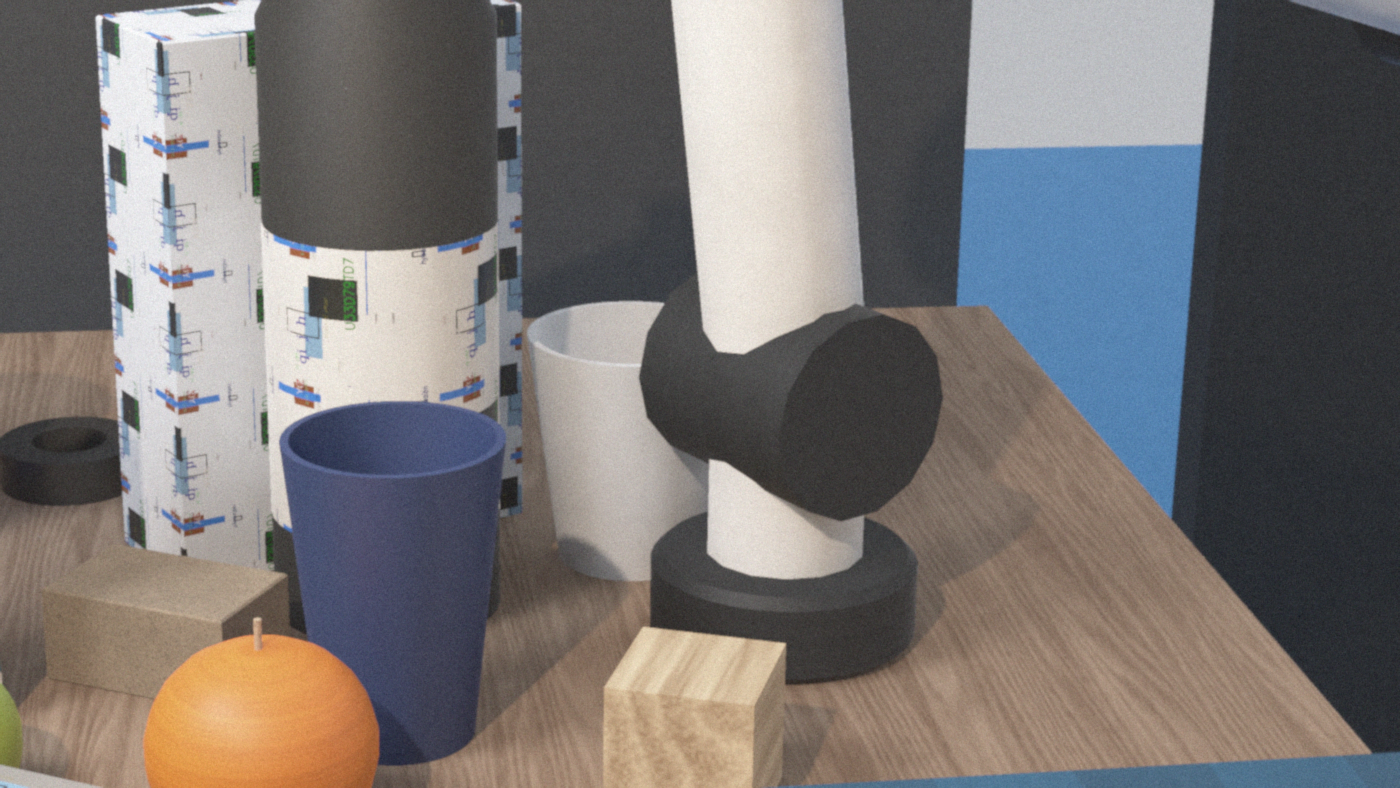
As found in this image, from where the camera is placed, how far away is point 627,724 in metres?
0.867

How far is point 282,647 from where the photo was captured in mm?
846

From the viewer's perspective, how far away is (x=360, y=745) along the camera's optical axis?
839 mm

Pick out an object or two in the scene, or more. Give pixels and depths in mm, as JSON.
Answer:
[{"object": "cup", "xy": [607, 441], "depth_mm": 1046}, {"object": "block", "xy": [695, 713], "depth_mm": 859}]

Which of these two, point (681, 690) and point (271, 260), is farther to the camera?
point (271, 260)

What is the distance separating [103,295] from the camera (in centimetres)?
147.4

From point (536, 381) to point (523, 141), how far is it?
44.0 cm

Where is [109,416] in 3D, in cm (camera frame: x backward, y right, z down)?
(-124.6, -27.5, 1.0)

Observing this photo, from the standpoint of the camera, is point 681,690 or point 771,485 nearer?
point 681,690

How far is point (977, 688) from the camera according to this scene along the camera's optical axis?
985 millimetres

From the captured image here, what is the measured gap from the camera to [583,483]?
106.0 centimetres

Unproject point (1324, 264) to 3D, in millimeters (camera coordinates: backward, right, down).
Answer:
(-2450, 572, -119)

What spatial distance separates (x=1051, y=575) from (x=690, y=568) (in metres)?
0.172

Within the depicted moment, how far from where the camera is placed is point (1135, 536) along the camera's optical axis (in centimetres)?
112.9

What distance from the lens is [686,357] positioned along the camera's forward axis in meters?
0.984

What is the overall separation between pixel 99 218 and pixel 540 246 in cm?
24.2

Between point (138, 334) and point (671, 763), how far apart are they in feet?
1.030

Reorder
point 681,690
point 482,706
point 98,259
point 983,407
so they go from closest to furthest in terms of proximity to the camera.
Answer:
point 681,690
point 482,706
point 983,407
point 98,259
